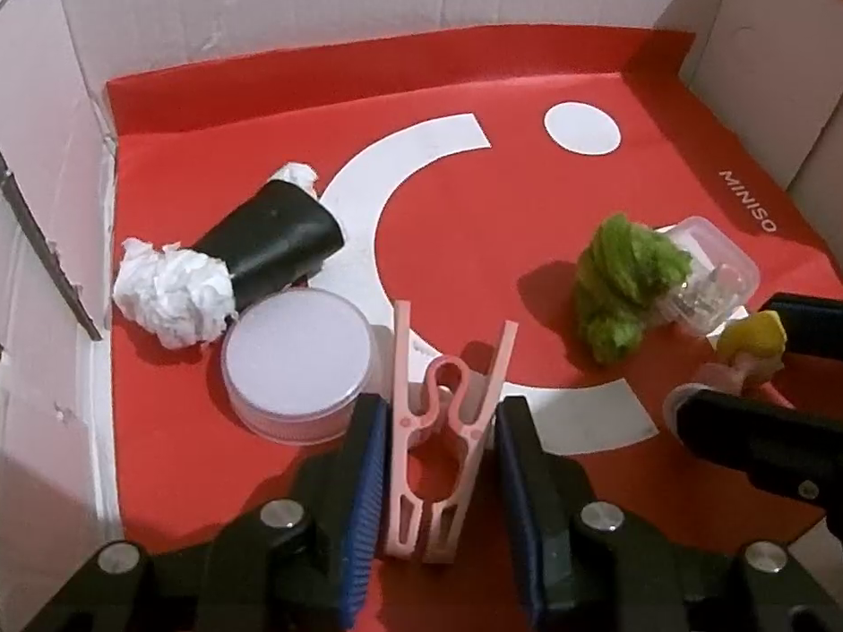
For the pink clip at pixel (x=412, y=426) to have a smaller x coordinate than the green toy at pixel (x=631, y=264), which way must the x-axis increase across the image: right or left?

Right.

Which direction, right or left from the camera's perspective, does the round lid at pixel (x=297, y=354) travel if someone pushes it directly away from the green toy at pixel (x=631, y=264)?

Left.

